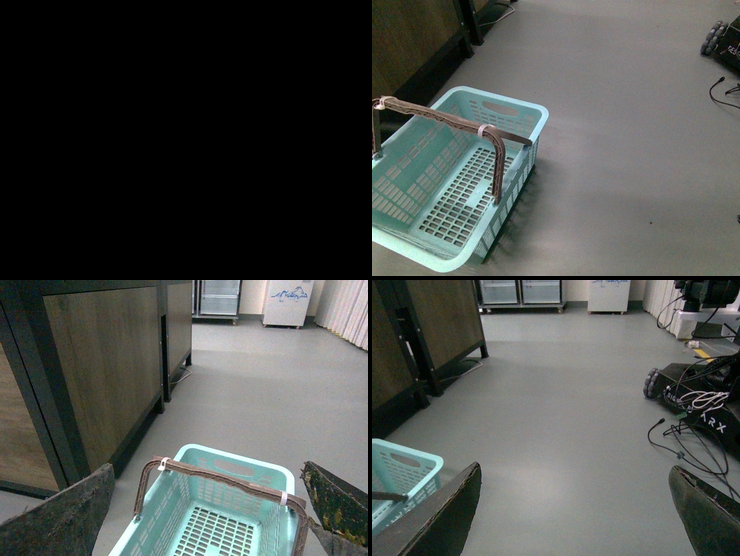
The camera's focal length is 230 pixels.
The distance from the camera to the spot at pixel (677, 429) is 96 cm.
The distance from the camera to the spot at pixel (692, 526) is 8 cm.
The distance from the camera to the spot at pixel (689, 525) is 9 cm.
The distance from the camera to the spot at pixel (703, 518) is 8 cm.
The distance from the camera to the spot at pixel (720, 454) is 83 cm.
